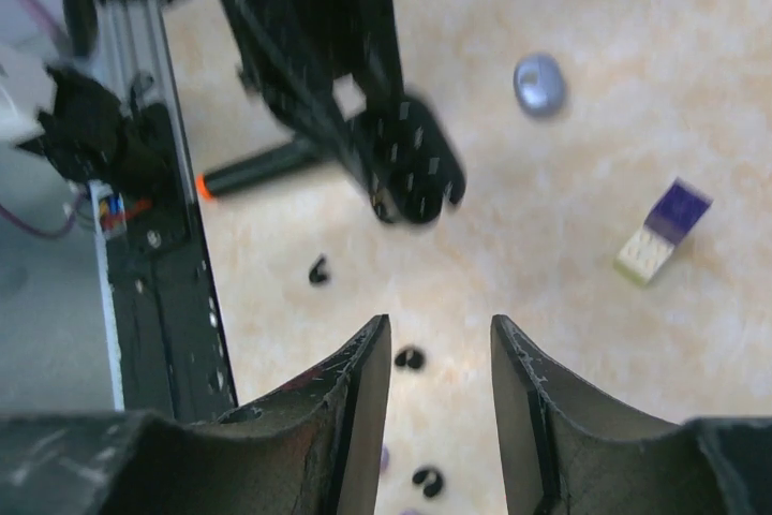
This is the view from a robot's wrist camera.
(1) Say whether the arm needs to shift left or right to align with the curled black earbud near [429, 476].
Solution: left
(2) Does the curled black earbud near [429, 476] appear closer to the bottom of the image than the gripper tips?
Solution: yes
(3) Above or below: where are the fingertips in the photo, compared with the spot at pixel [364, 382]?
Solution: above
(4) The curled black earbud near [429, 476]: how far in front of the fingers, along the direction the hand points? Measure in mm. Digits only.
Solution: 36
